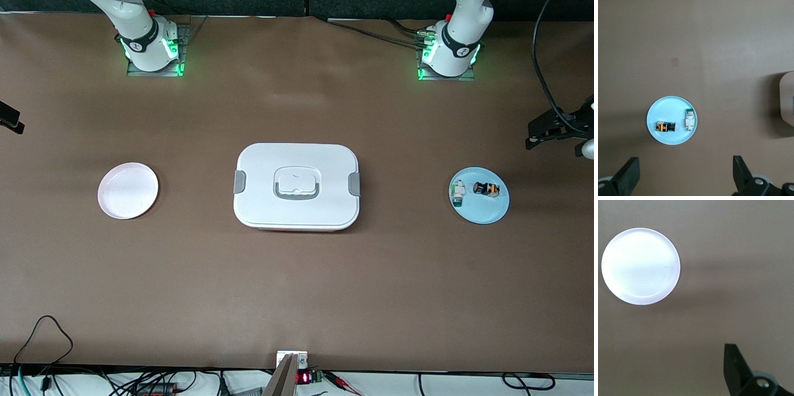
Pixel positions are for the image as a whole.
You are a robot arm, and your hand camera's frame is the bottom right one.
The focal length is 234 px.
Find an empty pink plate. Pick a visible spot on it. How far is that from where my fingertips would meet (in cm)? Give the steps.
Where the fingertips would meet: pixel (658, 349), depth ≈ 16.4 cm
Empty pink plate: pixel (641, 266), depth ≈ 56.3 cm
Forward = object depth - fingertip depth = 56.3 - 16.4 = 39.9 cm
Right of the fingertips ≈ -6.6 cm
Down from the fingertips ≈ -5.4 cm
Straight-line distance = sqrt(forward^2 + right^2 + down^2) = sqrt(39.9^2 + (-6.6)^2 + (-5.4)^2) = 40.8 cm
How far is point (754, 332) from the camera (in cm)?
59.9
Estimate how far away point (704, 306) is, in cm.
58.4
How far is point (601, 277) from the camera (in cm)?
56.9
